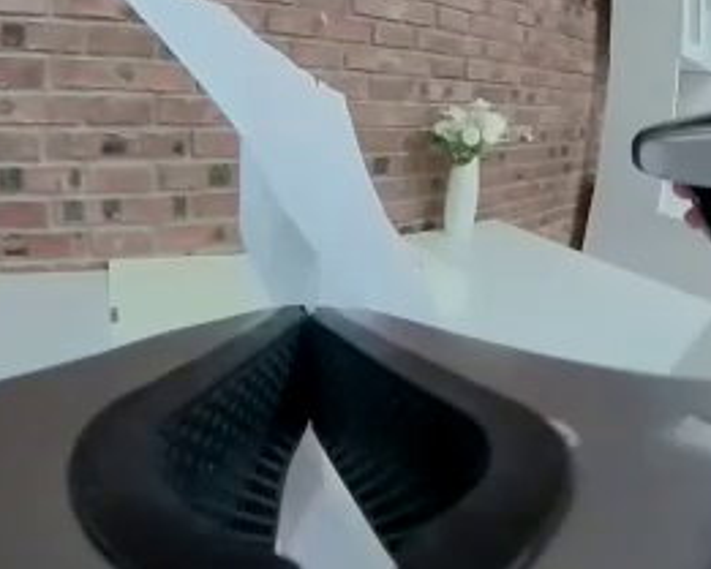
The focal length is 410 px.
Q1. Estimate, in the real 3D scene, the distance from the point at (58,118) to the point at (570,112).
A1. 1486 millimetres

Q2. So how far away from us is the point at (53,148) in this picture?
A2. 546 millimetres

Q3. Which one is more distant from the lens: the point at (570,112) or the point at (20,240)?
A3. the point at (570,112)

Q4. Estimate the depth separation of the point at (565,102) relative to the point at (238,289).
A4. 519 millimetres

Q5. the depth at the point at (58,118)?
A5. 528 millimetres

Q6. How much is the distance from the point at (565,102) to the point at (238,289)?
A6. 1211 millimetres

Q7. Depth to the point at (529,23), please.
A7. 990 millimetres

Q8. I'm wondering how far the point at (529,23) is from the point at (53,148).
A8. 1247 millimetres

